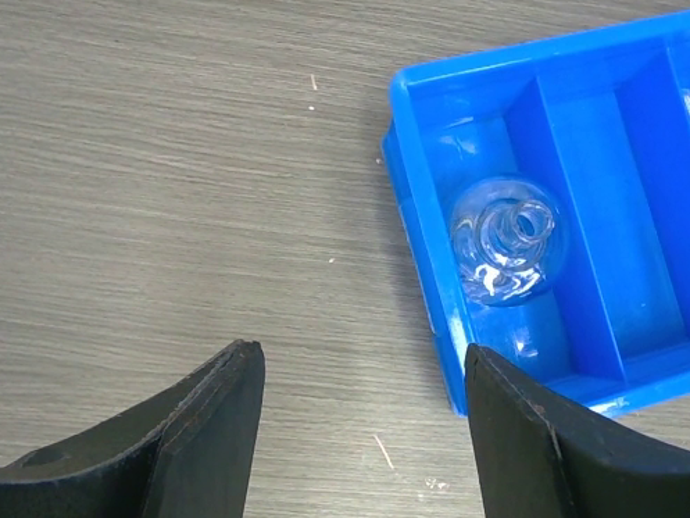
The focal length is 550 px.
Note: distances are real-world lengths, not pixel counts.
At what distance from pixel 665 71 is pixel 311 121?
218 millimetres

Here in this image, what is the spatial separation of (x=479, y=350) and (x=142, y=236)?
10.70 inches

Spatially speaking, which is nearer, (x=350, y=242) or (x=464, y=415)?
(x=464, y=415)

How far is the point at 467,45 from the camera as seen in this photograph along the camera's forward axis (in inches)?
14.72

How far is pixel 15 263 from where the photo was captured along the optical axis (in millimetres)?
344

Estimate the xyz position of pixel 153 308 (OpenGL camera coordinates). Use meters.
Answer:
(-0.118, -0.031, -0.343)

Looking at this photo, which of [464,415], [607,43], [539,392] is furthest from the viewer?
[464,415]

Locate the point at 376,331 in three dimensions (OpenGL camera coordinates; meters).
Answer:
(0.020, -0.046, -0.346)

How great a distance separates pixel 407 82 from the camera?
0.28 meters

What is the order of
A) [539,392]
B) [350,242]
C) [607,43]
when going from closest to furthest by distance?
[539,392] → [607,43] → [350,242]

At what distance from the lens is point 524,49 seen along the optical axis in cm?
28.5

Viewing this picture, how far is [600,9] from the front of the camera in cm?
38.2

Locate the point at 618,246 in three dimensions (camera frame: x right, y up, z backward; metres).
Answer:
(0.184, 0.009, -0.357)

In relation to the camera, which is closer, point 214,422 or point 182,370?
point 214,422

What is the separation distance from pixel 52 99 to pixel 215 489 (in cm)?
33.4

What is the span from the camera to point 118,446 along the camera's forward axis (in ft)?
0.26

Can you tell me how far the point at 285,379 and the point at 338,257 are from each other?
0.275ft

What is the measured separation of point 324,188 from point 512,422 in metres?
0.27

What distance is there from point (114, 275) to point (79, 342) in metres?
0.04

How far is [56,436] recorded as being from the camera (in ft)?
1.08

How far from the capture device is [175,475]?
83 millimetres

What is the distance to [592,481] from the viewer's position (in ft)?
0.21
